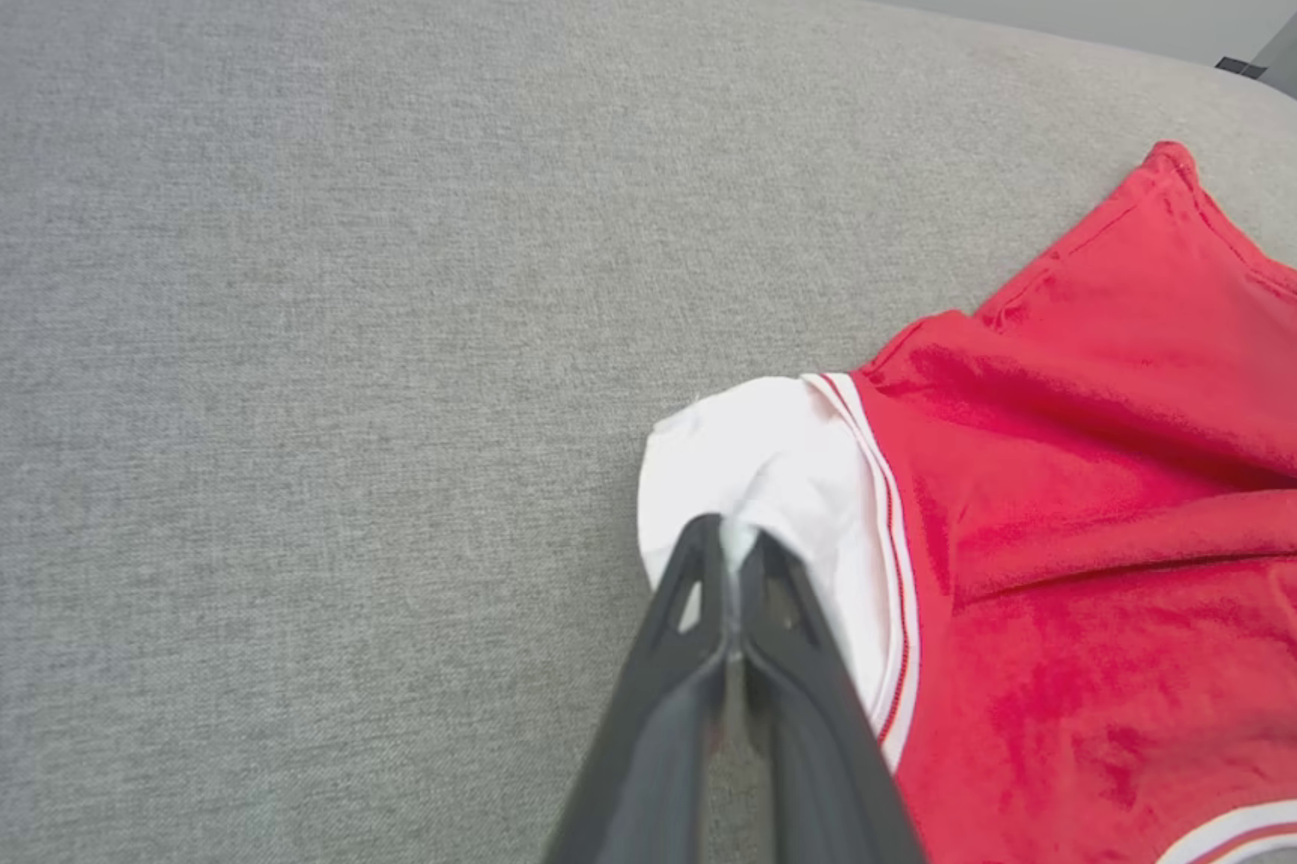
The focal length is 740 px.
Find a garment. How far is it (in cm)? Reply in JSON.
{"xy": [1199, 614], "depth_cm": 22.6}
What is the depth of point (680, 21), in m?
0.33
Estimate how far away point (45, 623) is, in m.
0.15
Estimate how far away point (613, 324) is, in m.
0.23
